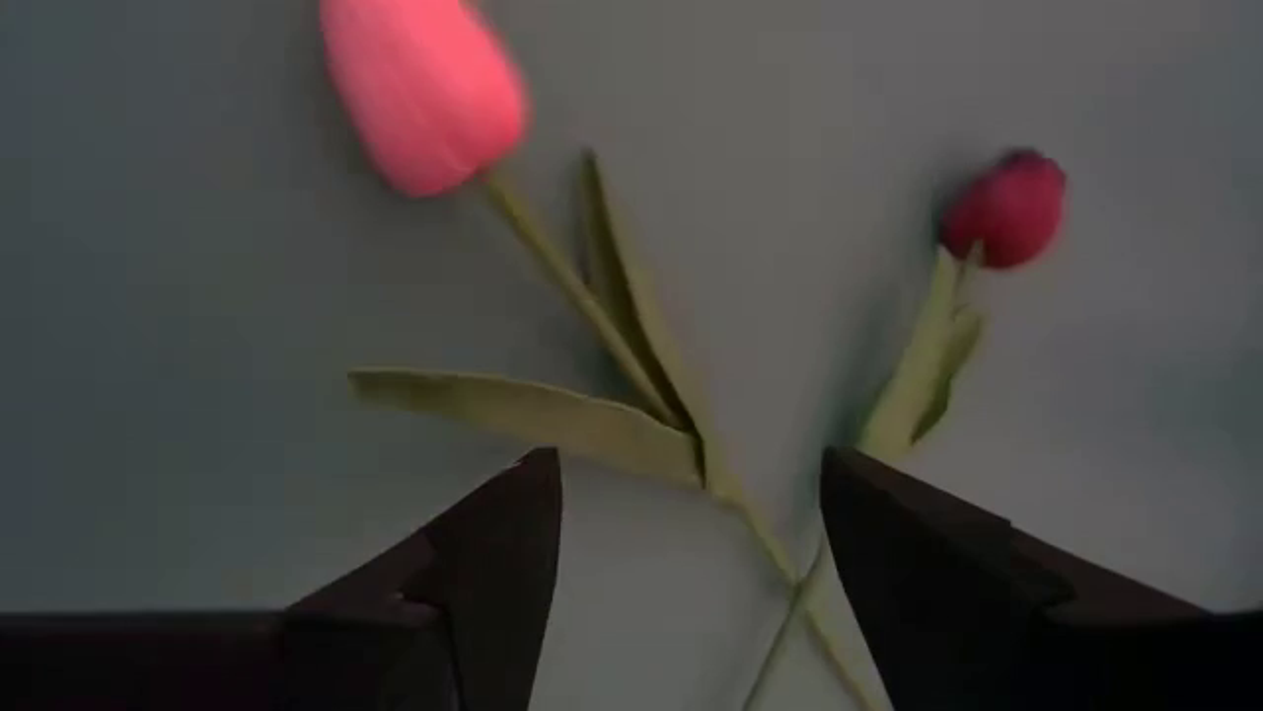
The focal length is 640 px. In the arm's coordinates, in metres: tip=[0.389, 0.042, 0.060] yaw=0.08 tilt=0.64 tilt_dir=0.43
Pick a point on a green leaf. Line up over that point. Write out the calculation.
Green leaf: pixel (602, 431)
Where the gripper would land: (595, 434)
Offset right in the image ≈ 0.002 m
Offset up in the image ≈ 0.000 m
Image right, in the arm's axes = (cos(yaw), sin(yaw)) = (cos(0.08), sin(0.08)) = (0.997, 0.080)
Image up, in the arm's axes = (-sin(yaw), cos(yaw)) = (-0.080, 0.997)
Move = offset right × image right + offset up × image up = 0.002 × (0.997, 0.080) + 0.000 × (-0.080, 0.997) = (0.002, 0.000) m
New position = tip + move = (0.389, 0.042) + (0.002, 0.000) = (0.391, 0.042) m
Distance to move = √(0.002² + 0.000²) = 0.002 m
Already lined up (within 0.02 m)? 0.002 < 0.02, so yes
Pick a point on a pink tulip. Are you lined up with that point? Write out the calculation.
Pink tulip: pixel (427, 81)
Where the gripper would land: (595, 434)
Offset right in the image ≈ -0.033 m
Offset up in the image ≈ 0.066 m
Image right, in the arm's axes = (cos(yaw), sin(yaw)) = (cos(0.08), sin(0.08)) = (0.997, 0.080)
Image up, in the arm's axes = (-sin(yaw), cos(yaw)) = (-0.080, 0.997)
Move = offset right × image right + offset up × image up = -0.033 × (0.997, 0.080) + 0.066 × (-0.080, 0.997) = (-0.038, 0.063) m
New position = tip + move = (0.389, 0.042) + (-0.038, 0.063) = (0.351, 0.105) m
Distance to move = √((-0.038)² + 0.063²) = 0.074 m
Lined up (within 0.02 m)? 0.074 ≥ 0.02, so no
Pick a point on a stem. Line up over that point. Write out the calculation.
Stem: pixel (502, 194)
Where the gripper would land: (595, 434)
Offset right in the image ≈ -0.013 m
Offset up in the image ≈ 0.049 m
Image right, in the arm's axes = (cos(yaw), sin(yaw)) = (cos(0.08), sin(0.08)) = (0.997, 0.080)
Image up, in the arm's axes = (-sin(yaw), cos(yaw)) = (-0.080, 0.997)
Move = offset right × image right + offset up × image up = -0.013 × (0.997, 0.080) + 0.049 × (-0.080, 0.997) = (-0.017, 0.048) m
New position = tip + move = (0.389, 0.042) + (-0.017, 0.048) = (0.372, 0.090) m
Distance to move = √((-0.017)² + 0.048²) = 0.051 m
Already lined up (within 0.02 m)? 0.051 ≥ 0.02, so no
